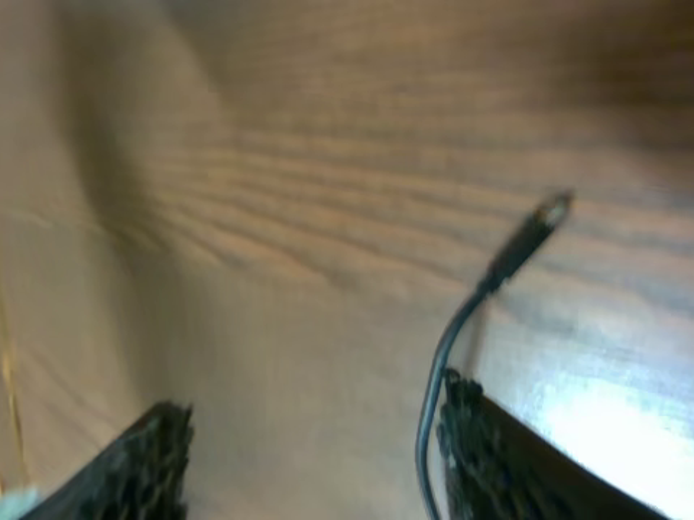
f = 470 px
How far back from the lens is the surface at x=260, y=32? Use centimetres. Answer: 22.9 cm
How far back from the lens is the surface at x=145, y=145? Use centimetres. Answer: 31.8 cm
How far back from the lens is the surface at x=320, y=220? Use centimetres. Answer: 22.3 cm
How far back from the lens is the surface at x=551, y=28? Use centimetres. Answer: 15.1 cm
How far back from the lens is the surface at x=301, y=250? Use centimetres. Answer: 23.5 cm
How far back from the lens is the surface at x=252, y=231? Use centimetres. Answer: 25.7 cm
